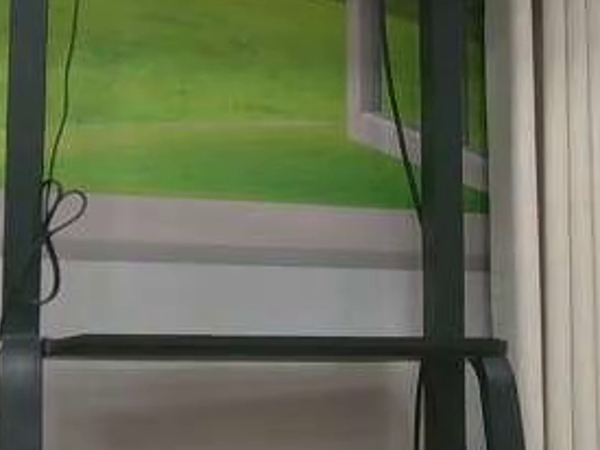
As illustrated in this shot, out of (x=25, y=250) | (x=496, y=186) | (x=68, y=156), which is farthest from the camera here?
(x=496, y=186)

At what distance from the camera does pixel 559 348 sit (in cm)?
109.4

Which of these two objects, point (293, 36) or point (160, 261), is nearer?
point (160, 261)

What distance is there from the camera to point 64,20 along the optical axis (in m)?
1.110

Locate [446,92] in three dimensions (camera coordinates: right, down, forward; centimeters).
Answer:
(18.9, -16.9, 113.5)

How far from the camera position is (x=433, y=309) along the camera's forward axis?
1.096 metres

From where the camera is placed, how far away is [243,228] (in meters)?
1.141

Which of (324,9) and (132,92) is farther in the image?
(324,9)

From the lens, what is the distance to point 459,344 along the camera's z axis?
89.8 centimetres

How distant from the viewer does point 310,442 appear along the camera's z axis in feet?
3.698

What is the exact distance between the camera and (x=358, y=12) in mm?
1237

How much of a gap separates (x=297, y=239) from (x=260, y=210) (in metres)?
0.063

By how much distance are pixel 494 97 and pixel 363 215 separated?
24.6 cm

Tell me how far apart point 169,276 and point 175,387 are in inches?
5.68

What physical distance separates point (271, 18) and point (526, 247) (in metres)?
0.463

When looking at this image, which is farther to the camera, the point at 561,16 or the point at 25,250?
the point at 561,16

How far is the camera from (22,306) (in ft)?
2.970

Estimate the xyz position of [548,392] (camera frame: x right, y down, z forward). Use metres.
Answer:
(0.319, 0.216, 1.084)

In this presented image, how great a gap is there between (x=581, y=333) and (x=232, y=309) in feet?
1.495

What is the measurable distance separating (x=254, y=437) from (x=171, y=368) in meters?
0.144

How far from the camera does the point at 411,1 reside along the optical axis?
1.261 meters

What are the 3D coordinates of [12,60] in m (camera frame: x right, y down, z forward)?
(-0.316, -0.179, 0.949)

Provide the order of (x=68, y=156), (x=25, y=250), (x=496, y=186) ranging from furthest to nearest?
(x=496, y=186), (x=68, y=156), (x=25, y=250)
